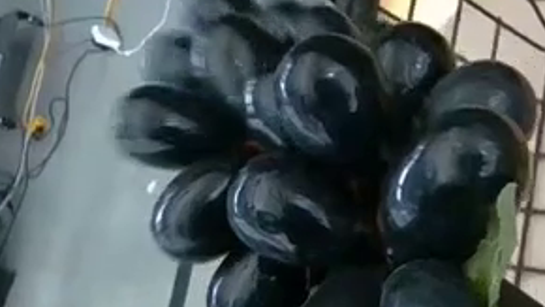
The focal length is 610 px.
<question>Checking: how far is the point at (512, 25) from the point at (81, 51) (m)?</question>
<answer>2.32 m</answer>
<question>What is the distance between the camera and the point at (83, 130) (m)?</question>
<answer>2.30 m</answer>
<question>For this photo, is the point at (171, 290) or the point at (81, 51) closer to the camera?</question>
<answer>the point at (171, 290)</answer>
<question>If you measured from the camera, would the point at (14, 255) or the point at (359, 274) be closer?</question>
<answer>the point at (359, 274)</answer>
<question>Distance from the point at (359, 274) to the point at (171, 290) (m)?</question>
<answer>1.62 m</answer>
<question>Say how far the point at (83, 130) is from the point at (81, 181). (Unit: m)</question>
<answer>0.21 m</answer>
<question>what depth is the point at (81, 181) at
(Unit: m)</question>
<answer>2.19 m</answer>
